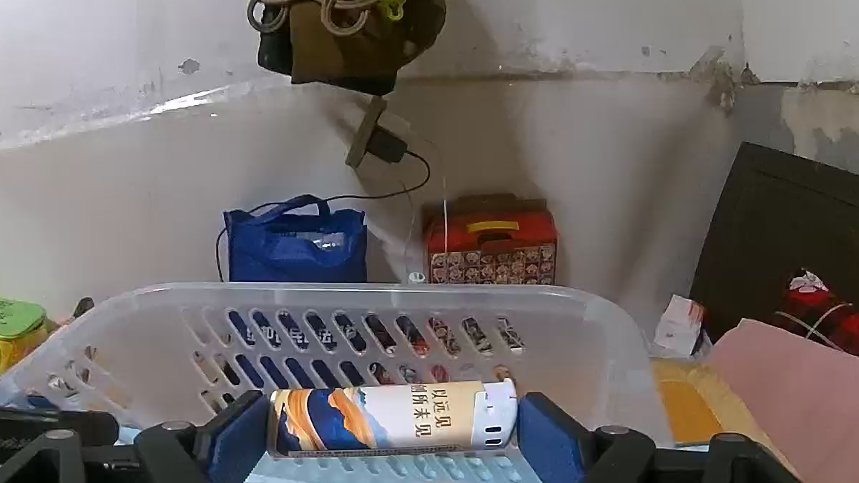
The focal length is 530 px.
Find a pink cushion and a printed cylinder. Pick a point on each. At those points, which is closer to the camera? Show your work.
Pink cushion: at (829, 426), depth ≈ 50.9 cm
Printed cylinder: at (395, 417), depth ≈ 12.3 cm
Depths: 12.3 < 50.9
Answer: printed cylinder
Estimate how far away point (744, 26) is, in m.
0.94
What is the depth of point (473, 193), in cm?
102.4
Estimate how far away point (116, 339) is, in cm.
27.4
